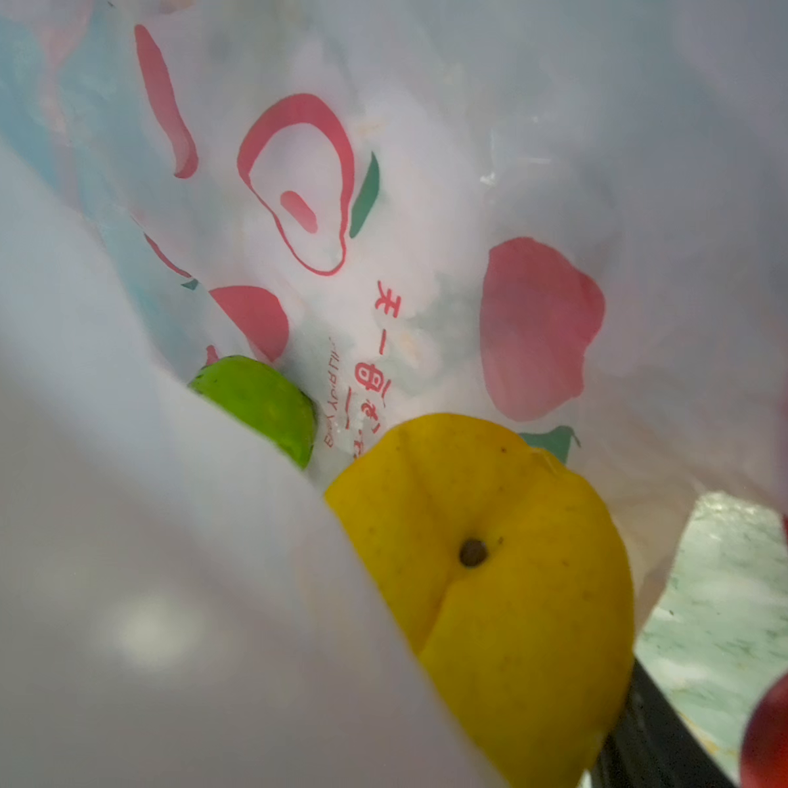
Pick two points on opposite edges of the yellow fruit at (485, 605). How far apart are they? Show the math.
True size ≈ 4.0 cm
Opposite edges: (411, 648), (616, 531)
Apparent size = √((616 − 411)² + (648 − 531)²) = 236 px
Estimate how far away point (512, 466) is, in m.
0.087
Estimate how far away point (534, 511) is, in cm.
8.0
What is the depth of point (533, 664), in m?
0.066
